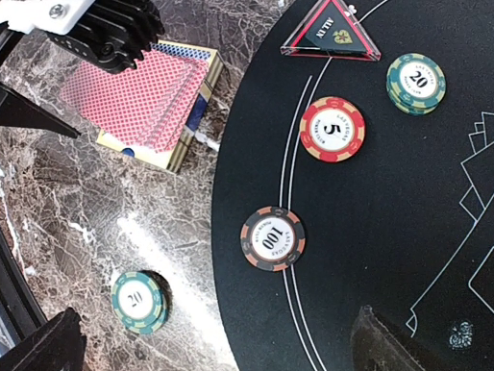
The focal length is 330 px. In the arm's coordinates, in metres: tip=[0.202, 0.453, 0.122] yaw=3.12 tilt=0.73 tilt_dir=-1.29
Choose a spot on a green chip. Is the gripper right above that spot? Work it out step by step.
Green chip: pixel (414, 80)
Where the gripper would land: (264, 291)
Offset right in the picture ≈ 0.107 m
Offset up in the picture ≈ 0.126 m
Picture right, in the arm's axes = (cos(yaw), sin(yaw)) = (cos(3.12), sin(3.12)) = (-1.000, 0.022)
Picture up, in the arm's axes = (-sin(yaw), cos(yaw)) = (-0.022, -1.000)
Move = offset right · picture right + offset up · picture up = 0.107 · (-1.000, 0.022) + 0.126 · (-0.022, -1.000) = (-0.110, -0.124) m
Target = tip + move = (0.202, 0.453) + (-0.110, -0.124) = (0.092, 0.329) m
Length of the move = √((-0.110)² + (-0.124)²) = 0.166 m
Lined up (within 0.02 m)? 0.166 ≥ 0.02, so no
